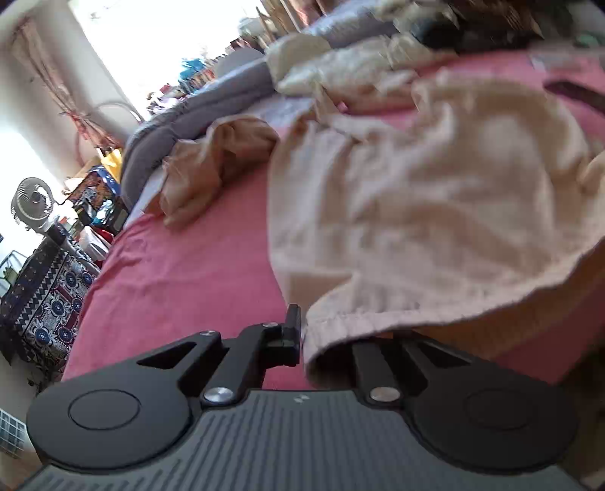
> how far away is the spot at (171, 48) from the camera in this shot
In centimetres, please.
217.3 centimetres.
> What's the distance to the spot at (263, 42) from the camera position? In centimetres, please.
200.2 centimetres.
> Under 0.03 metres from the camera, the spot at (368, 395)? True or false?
False.
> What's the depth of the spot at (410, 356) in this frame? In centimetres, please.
7.8 centimetres.
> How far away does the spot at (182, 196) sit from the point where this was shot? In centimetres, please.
42.7 centimetres.
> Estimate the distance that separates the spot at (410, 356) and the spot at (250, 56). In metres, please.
1.971 metres.
